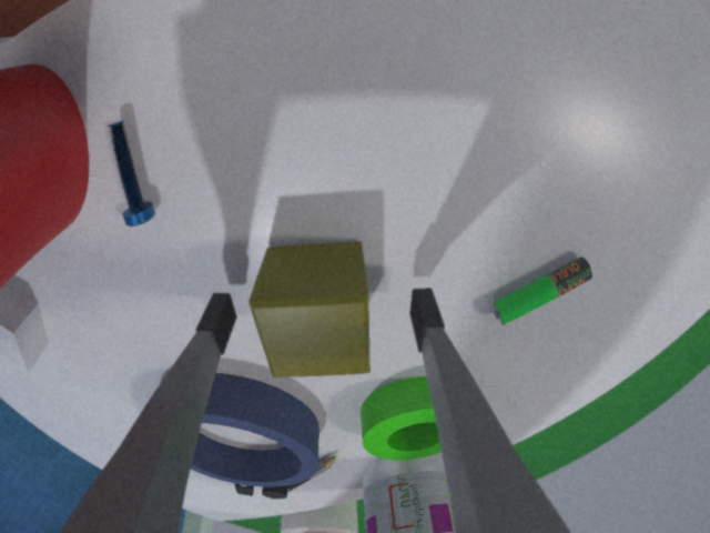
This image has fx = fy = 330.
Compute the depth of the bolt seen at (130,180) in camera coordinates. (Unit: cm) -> around 8.5 cm
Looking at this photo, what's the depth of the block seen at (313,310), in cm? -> around 8.4 cm
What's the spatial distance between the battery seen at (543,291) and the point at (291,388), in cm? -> around 12.1 cm
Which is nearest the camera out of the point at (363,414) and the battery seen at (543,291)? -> the battery seen at (543,291)
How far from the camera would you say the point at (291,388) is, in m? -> around 0.152 m
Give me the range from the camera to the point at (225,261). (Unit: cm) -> around 11.1 cm
